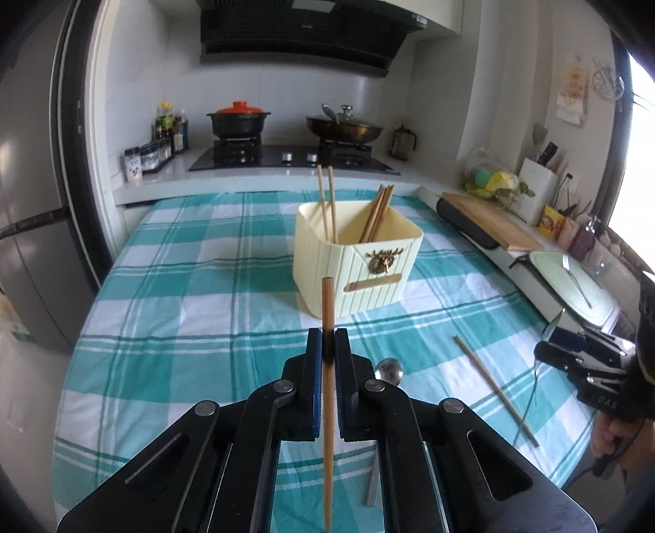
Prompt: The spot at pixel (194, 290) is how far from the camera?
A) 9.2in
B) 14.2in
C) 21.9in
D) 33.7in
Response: B

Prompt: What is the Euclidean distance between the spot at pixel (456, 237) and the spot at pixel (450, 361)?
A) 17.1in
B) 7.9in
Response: A

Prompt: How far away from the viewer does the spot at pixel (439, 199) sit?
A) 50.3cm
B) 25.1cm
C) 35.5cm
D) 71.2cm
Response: D

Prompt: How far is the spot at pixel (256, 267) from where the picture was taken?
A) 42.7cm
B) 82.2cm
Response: A

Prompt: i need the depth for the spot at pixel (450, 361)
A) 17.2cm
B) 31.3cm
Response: B

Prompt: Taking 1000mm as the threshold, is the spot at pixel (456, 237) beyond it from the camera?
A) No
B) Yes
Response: A

